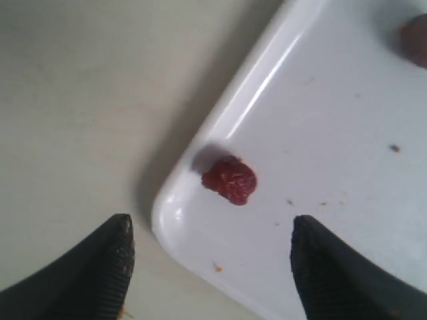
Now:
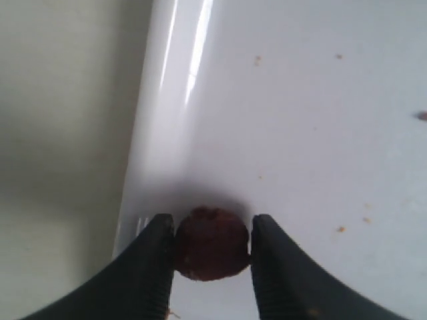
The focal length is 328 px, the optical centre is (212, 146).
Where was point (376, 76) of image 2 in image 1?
[376, 115]
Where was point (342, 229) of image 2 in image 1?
[324, 204]
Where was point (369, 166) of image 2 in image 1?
[354, 169]
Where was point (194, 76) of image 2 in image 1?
[271, 77]
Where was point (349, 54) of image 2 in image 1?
[365, 97]
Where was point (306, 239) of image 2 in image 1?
[299, 205]
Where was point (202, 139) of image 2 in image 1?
[259, 118]
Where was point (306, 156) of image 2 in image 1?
[319, 150]
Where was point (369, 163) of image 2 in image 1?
[354, 167]
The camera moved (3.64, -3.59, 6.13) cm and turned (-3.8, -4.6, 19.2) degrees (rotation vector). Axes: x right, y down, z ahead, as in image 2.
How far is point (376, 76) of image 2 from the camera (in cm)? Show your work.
In image 1: (376, 115)
Lens distortion: small
Without the rotation = (376, 115) rotated by (3.8, 4.6, -19.2) degrees = (388, 31)
Disparity in y = 31 - 76 = -45 px
Pixels from centre = 31 - 146 = -115 px
Depth = (focal length × move down - pixels from centre × move ahead) / disparity = (328 × (-3.59) - (-115) × 6.13) / (-45) = (-1177.52 - (-704.95)) / (-45) = -472.57 / (-45) = 10.5 cm
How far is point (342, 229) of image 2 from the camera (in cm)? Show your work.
In image 1: (324, 204)
Lens distortion: small
Without the rotation = (324, 204) rotated by (3.8, 4.6, -19.2) degrees = (363, 138)
Disparity in y = 138 - 229 = -91 px
Pixels from centre = 138 - 146 = -8 px
Depth = (focal length × move down - pixels from centre × move ahead) / disparity = (328 × (-3.59) - (-8) × 6.13) / (-91) = (-1177.52 - (-49.04)) / (-91) = -1128.48 / (-91) = 12.4 cm
